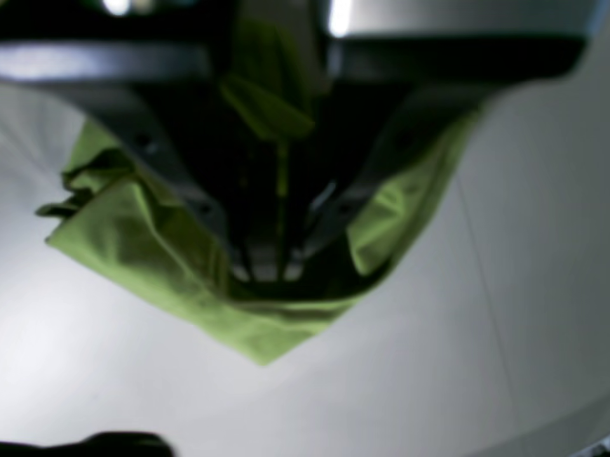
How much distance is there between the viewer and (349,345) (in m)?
0.311

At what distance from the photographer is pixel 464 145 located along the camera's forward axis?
0.856 feet

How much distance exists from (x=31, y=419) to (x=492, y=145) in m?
0.431

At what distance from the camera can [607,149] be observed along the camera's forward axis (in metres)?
0.288

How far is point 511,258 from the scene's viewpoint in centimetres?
30.6

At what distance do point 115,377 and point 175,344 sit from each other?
5.6cm

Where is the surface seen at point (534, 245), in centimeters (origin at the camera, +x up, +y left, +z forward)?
(-1.4, -19.0, 30.6)

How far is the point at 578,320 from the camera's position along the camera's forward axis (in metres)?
0.346

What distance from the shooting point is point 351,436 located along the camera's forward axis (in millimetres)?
349

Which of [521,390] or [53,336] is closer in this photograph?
[53,336]

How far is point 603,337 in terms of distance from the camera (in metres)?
0.361

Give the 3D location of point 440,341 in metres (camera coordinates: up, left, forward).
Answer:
(-0.105, -0.124, 0.326)

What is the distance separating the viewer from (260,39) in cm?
20.4

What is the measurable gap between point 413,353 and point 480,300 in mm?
76

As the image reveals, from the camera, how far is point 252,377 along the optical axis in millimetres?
301

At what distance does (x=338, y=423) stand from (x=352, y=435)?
0.023 meters

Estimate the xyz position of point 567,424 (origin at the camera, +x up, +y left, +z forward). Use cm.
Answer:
(-21.6, -28.5, 39.9)

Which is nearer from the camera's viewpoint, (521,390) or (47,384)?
(47,384)

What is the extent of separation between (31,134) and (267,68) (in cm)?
15.4

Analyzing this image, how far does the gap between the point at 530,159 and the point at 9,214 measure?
378 millimetres

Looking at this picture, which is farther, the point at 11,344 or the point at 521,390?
the point at 521,390
